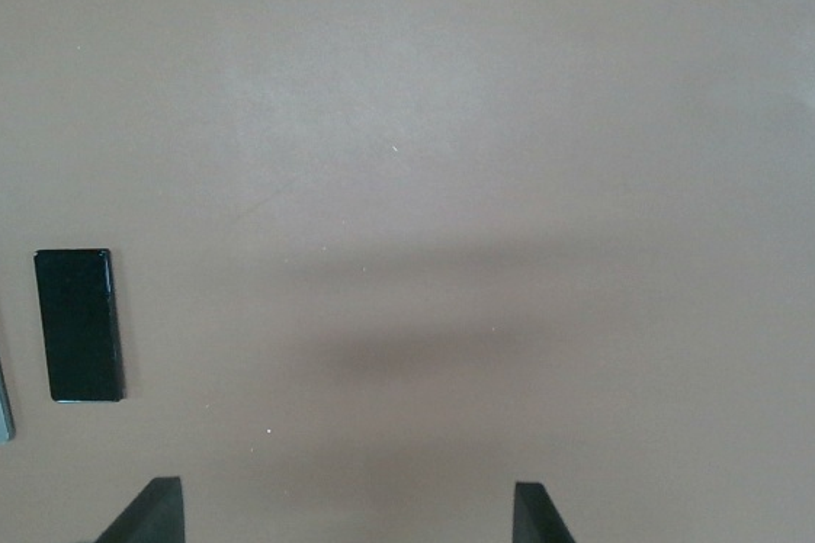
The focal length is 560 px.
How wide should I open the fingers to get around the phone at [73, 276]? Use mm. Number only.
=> 76
